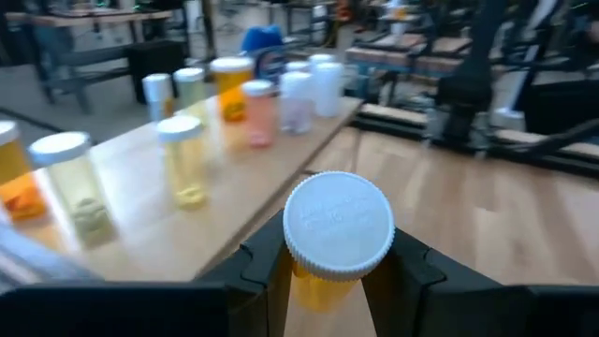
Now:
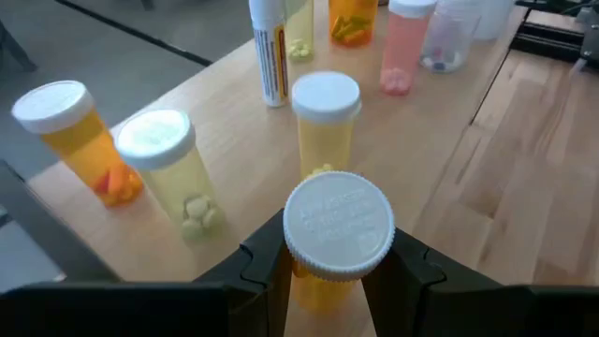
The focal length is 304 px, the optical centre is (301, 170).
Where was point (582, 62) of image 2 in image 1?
[428, 141]
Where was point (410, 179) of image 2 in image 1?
[257, 192]
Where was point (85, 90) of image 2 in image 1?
[14, 126]
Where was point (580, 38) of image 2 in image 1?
[423, 126]
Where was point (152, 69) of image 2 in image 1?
hidden
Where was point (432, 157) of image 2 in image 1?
[276, 180]
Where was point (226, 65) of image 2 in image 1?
[136, 134]
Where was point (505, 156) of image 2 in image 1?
hidden
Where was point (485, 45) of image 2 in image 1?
[329, 119]
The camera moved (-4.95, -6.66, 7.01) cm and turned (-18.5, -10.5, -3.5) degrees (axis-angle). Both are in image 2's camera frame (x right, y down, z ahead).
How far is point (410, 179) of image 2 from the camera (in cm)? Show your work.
In image 1: (257, 192)
Lens distortion: small
With the camera's turn undone = (257, 192) rotated by (18.5, 10.5, 3.5) degrees = (315, 91)
Disparity in x = 315 - 410 = -95 px
Pixels from centre = 315 - 301 = 14 px
Depth = (focal length * move right - pixels from centre * move ahead) / disparity = (304 * (-4.95) - 14 * 7.01) / (-95) = (-1504.8 - 98.14) / (-95) = -1602.94 / (-95) = 16.9 cm
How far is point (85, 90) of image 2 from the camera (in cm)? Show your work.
In image 1: (14, 126)
Lens distortion: small
With the camera's turn undone = (14, 126) rotated by (18.5, 10.5, 3.5) degrees = (88, 16)
Disparity in y = 16 - 90 = -74 px
Pixels from centre = 16 - 170 = -154 px
Depth = (focal length * move down - pixels from centre * move ahead) / disparity = (304 * (-6.66) - (-154) * 7.01) / (-74) = (-2024.64 - (-1079.54)) / (-74) = -945.1 / (-74) = 12.8 cm
